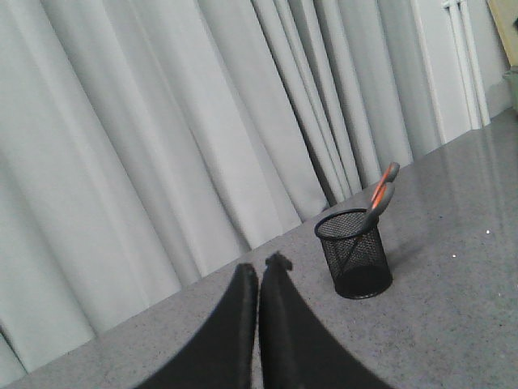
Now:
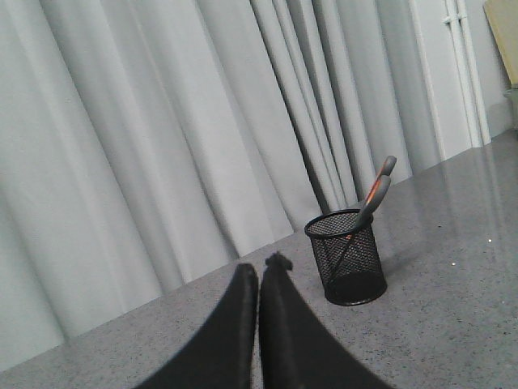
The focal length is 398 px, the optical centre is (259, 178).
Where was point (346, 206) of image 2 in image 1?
[351, 195]
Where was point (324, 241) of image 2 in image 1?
[333, 242]
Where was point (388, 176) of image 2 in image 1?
[392, 182]
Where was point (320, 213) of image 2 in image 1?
[326, 202]
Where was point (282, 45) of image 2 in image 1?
[284, 41]
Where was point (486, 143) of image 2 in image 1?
[485, 124]
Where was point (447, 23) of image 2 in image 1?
[447, 7]
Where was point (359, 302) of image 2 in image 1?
[367, 296]
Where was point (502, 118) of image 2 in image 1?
[501, 98]
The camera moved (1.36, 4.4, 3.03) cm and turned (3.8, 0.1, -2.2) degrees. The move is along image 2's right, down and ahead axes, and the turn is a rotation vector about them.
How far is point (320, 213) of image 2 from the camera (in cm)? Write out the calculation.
In image 1: (326, 202)
Lens distortion: small
Corrected for the turn = (326, 202) rotated by (-3.8, -0.1, 2.2) degrees = (324, 231)
Disparity in y = 231 - 213 = 18 px
Pixels from centre = 231 - 178 = 53 px
Depth = (focal length * move down - pixels from centre * move ahead) / disparity = (398 * 4.4 - 53 * 3.03) / 18 = (1751.2 - 160.59) / 18 = 1590.61 / 18 = 88.4 cm
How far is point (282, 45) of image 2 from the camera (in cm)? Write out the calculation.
In image 1: (284, 41)
Lens distortion: small
Corrected for the turn = (284, 41) rotated by (-3.8, -0.1, 2.2) degrees = (287, 71)
Disparity in y = 71 - 45 = 26 px
Pixels from centre = 71 - 178 = -107 px
Depth = (focal length * move down - pixels from centre * move ahead) / disparity = (398 * 4.4 - (-107) * 3.03) / 26 = (1751.2 - (-324.21)) / 26 = 2075.41 / 26 = 79.8 cm
